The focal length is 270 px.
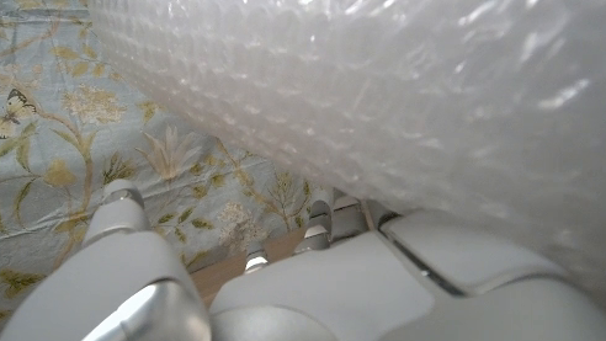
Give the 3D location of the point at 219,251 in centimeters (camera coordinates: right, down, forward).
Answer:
(-17.8, 15.9, 55.4)

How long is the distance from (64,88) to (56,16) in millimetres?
127

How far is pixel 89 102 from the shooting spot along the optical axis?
43.8cm

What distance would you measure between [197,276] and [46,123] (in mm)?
350

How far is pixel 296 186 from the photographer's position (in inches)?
27.91

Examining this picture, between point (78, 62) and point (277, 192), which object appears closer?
point (78, 62)

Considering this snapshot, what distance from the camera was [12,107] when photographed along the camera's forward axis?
36.9 cm

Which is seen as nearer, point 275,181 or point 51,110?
point 51,110

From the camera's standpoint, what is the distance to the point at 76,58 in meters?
0.446

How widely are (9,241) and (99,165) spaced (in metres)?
0.157

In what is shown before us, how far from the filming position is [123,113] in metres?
0.467

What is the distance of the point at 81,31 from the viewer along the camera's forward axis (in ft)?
1.514

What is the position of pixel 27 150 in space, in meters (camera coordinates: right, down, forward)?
(-0.423, -0.029, 0.363)

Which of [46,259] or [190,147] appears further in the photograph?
[190,147]

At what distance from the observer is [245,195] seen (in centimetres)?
61.4

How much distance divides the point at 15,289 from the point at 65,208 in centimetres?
12.6

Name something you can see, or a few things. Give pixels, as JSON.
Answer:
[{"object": "roll", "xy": [403, 91]}]

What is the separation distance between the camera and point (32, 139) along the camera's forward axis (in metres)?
0.372
